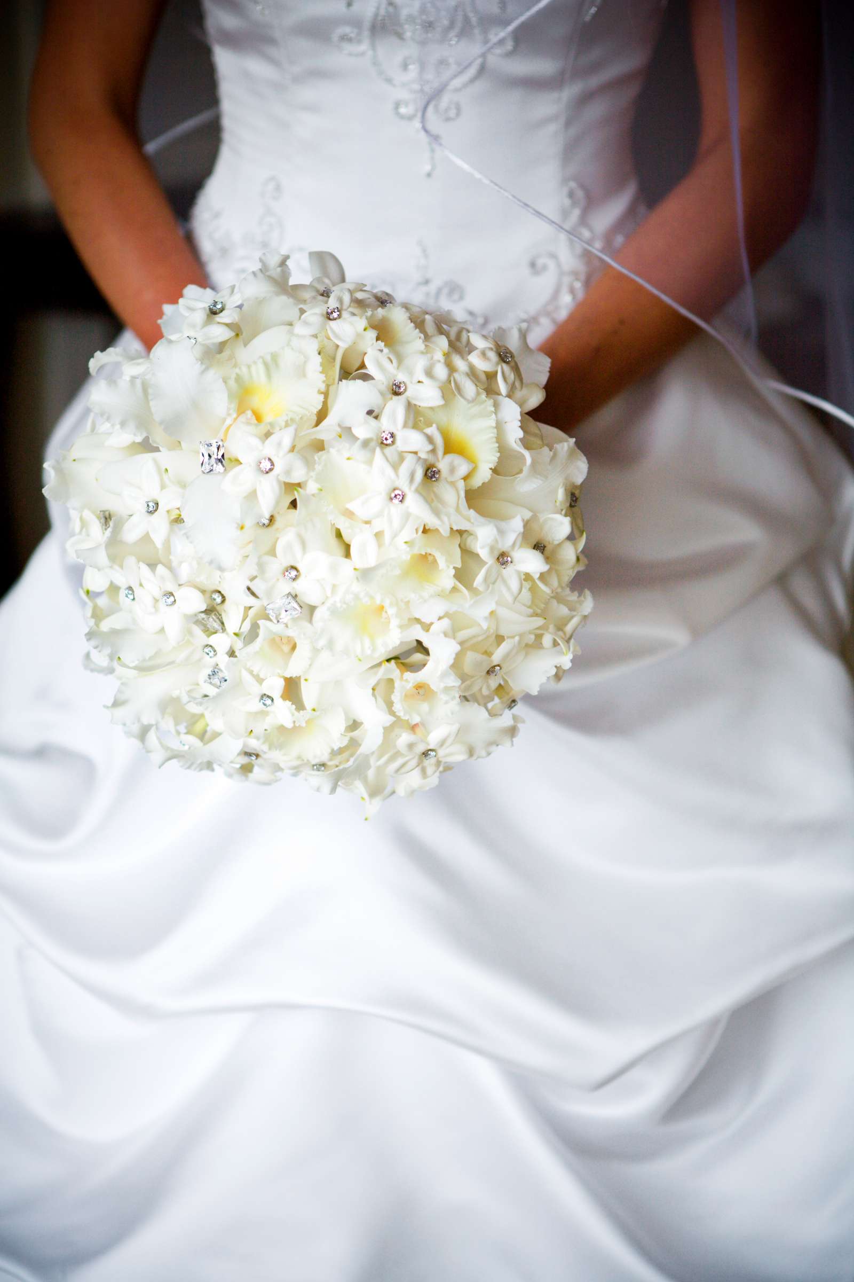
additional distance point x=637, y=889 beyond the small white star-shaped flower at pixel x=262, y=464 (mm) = 267
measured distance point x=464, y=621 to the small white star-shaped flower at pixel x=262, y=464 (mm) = 128
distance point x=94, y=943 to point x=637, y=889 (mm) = 369
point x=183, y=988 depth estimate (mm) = 939
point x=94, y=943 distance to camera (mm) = 981
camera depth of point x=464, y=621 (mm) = 729
